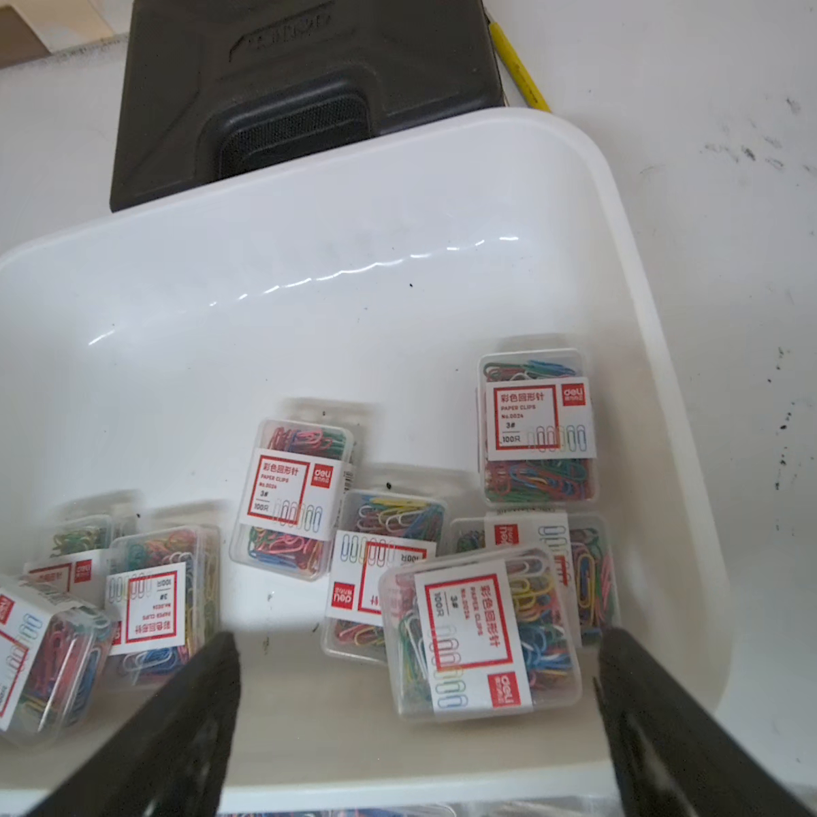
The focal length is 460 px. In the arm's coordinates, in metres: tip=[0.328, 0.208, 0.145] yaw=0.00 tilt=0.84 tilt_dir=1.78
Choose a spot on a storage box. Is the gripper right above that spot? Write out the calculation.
Storage box: pixel (244, 318)
Going straight down, the gripper lands at: (466, 626)
Offset right in the image ≈ -0.141 m
Offset up in the image ≈ 0.159 m
Image right, in the arm's axes = (cos(yaw), sin(yaw)) = (cos(0.00), sin(0.00)) = (1.000, 0.000)
Image up, in the arm's axes = (-sin(yaw), cos(yaw)) = (0.000, 1.000)
Move = offset right × image right + offset up × image up = -0.141 × (1.000, 0.000) + 0.159 × (0.000, 1.000) = (-0.141, 0.159) m
Target = tip + move = (0.328, 0.208) + (-0.141, 0.159) = (0.187, 0.367) m
Distance to move = √((-0.141)² + 0.159²) = 0.213 m
Lined up (within 0.02 m)? 0.213 ≥ 0.02, so no
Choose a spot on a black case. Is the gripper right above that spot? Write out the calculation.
Black case: pixel (302, 93)
Going straight down, the gripper lands at: (466, 626)
Offset right in the image ≈ -0.083 m
Offset up in the image ≈ 0.255 m
Image right, in the arm's axes = (cos(yaw), sin(yaw)) = (cos(0.00), sin(0.00)) = (1.000, 0.000)
Image up, in the arm's axes = (-sin(yaw), cos(yaw)) = (0.000, 1.000)
Move = offset right × image right + offset up × image up = -0.083 × (1.000, 0.000) + 0.255 × (0.000, 1.000) = (-0.083, 0.255) m
Target = tip + move = (0.328, 0.208) + (-0.083, 0.255) = (0.245, 0.463) m
Distance to move = √((-0.083)² + 0.255²) = 0.268 m
Lined up (within 0.02 m)? 0.268 ≥ 0.02, so no
